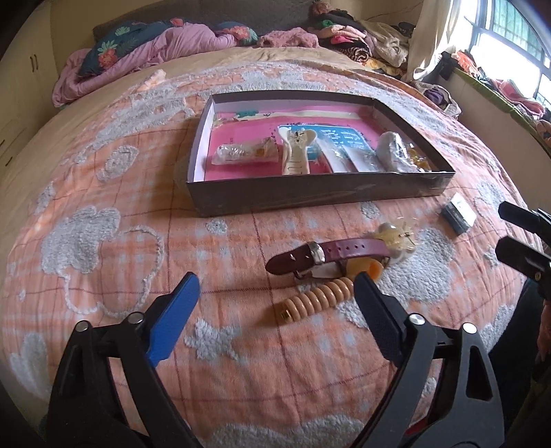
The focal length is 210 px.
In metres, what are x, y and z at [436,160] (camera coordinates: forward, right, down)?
(0.220, 0.220, -0.080)

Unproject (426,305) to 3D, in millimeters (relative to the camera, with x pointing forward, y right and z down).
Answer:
(140, 133, 75)

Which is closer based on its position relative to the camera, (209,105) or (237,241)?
(237,241)

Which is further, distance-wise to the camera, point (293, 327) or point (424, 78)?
point (424, 78)

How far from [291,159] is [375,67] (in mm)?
1708

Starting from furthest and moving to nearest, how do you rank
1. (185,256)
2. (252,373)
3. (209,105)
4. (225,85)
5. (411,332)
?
1. (225,85)
2. (209,105)
3. (185,256)
4. (252,373)
5. (411,332)

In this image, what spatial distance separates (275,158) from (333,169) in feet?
0.209

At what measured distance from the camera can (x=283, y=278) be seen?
154 millimetres

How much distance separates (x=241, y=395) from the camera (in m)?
0.103

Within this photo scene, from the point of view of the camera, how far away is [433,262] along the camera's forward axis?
168 millimetres

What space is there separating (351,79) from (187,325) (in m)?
0.745

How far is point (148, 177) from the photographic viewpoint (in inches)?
8.47

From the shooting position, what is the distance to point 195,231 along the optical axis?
17.1 cm

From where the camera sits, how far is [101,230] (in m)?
0.165

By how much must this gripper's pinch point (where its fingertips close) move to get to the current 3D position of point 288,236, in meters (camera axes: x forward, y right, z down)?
(0.044, 0.011, -0.021)

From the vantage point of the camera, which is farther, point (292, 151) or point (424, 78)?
point (424, 78)

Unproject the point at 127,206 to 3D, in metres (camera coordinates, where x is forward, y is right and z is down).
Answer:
(0.187, -0.157, -0.014)

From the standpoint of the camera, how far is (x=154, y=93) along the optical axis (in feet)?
1.412

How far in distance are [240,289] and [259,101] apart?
0.298 meters

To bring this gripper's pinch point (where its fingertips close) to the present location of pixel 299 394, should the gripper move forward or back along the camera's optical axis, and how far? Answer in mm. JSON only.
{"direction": "back", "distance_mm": 25}

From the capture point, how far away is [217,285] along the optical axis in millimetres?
147

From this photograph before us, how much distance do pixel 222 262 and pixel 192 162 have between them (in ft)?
0.300

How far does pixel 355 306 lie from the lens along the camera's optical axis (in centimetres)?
14.4

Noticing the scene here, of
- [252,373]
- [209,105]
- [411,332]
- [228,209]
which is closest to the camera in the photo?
[411,332]

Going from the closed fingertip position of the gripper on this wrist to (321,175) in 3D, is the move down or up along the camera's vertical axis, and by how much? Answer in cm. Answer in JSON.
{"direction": "up", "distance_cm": 7.0}

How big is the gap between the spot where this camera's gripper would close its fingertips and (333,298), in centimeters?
4.6

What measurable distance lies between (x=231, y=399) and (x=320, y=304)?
0.302 ft
